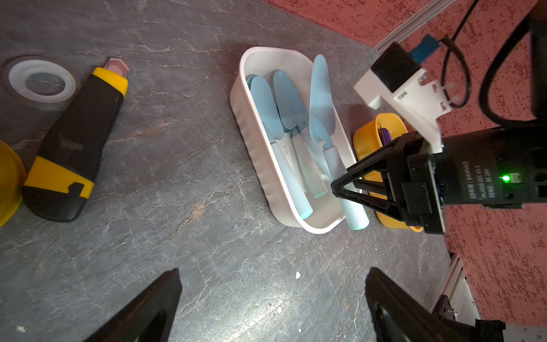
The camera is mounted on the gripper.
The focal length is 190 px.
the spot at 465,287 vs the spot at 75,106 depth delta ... 44.1 centimeters.
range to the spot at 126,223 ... 18.7 centimeters.
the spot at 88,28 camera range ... 20.9 centimeters.
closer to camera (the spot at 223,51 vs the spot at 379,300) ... The spot at 379,300.
